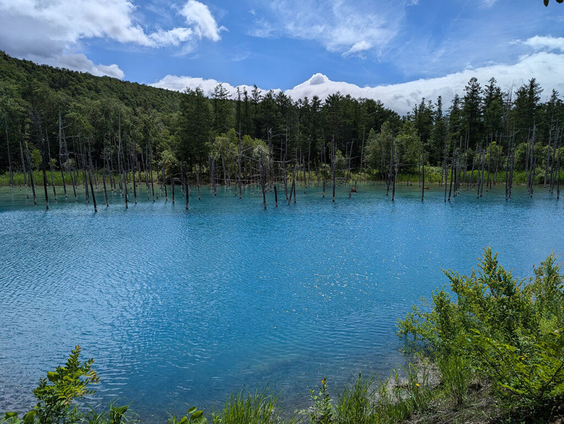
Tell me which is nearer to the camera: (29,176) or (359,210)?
(359,210)

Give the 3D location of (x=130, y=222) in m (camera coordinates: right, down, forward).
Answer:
(-13.23, 0.96, 27.73)

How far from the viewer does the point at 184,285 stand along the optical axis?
14234mm

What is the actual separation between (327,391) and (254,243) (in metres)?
14.8

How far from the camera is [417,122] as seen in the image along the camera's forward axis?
71812mm

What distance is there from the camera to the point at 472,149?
59.2 m

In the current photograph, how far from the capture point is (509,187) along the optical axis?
1501 inches

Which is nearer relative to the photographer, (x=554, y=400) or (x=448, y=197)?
(x=554, y=400)

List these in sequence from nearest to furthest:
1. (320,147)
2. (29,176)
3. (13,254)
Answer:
(13,254)
(29,176)
(320,147)

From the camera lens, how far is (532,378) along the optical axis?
3639mm

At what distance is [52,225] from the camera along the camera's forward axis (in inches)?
1045

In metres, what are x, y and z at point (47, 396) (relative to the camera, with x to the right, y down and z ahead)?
(-2.66, 2.10, 3.59)

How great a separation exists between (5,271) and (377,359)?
1793 cm

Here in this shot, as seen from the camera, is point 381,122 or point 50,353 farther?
point 381,122

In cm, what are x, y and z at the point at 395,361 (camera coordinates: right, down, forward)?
(288, 379, 802)

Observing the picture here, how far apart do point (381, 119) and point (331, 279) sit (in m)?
72.2

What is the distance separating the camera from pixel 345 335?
9.62 meters

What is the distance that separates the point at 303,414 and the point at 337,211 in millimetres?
27761

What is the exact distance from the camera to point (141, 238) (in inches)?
884

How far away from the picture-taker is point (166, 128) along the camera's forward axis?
7088 cm

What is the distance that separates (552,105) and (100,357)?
254 ft

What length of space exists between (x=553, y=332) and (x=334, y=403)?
4311mm

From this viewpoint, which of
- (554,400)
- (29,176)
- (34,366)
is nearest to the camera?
(554,400)
